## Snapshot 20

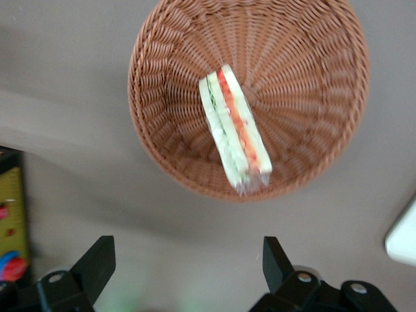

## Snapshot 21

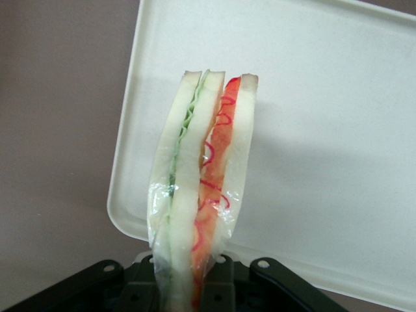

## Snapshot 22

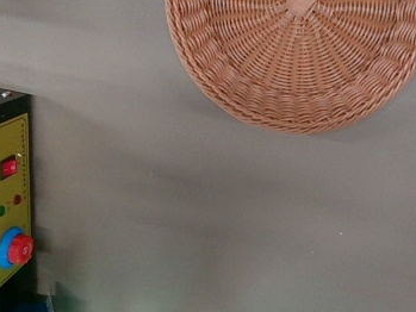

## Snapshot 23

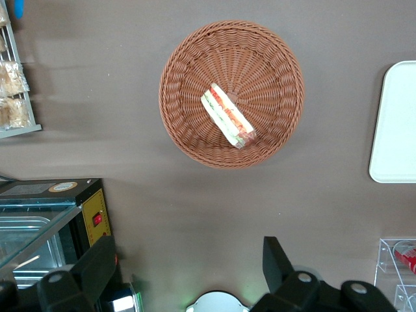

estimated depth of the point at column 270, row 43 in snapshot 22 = 55.2 centimetres
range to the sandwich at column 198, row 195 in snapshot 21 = 11.9 centimetres
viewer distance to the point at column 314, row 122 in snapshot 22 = 52.9 centimetres
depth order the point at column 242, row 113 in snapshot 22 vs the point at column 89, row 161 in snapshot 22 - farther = The point at column 89, row 161 in snapshot 22
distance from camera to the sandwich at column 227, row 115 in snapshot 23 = 48.5 centimetres
